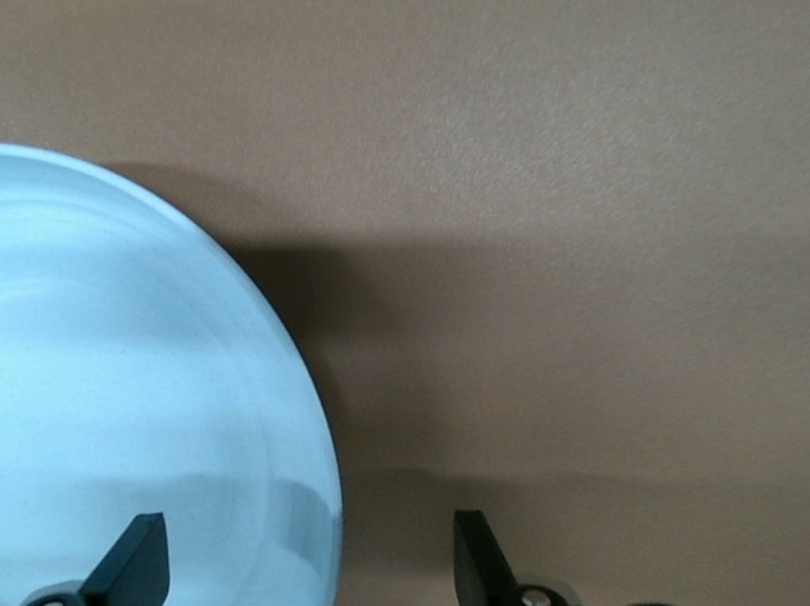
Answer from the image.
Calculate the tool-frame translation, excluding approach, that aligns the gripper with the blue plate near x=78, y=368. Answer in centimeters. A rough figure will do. Left 8 centimeters, up 4 centimeters.
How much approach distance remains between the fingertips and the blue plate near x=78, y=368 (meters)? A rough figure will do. 0.03 meters.
